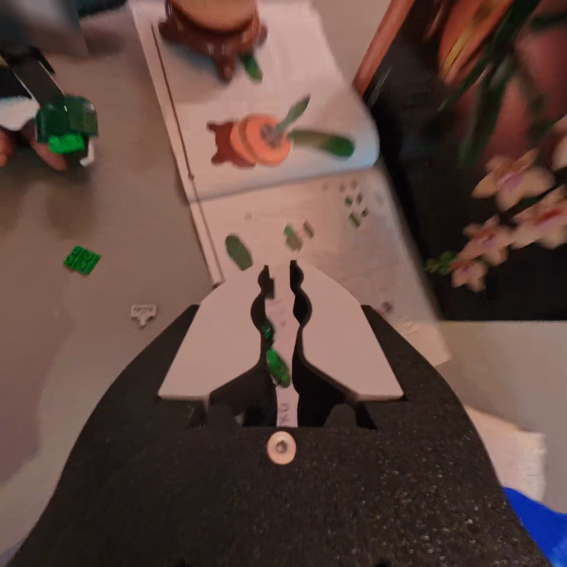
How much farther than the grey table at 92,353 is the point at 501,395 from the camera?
Something like 5.1 centimeters.
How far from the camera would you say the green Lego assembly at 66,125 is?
The green Lego assembly at 66,125 sits about 13.1 centimeters away.
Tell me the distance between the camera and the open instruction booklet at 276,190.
The open instruction booklet at 276,190 sits about 20.9 centimeters away.
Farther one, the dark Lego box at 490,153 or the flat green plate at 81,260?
The flat green plate lies farther out.
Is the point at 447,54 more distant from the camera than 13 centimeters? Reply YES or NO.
YES
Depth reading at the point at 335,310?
Approximately 9.2 centimeters.
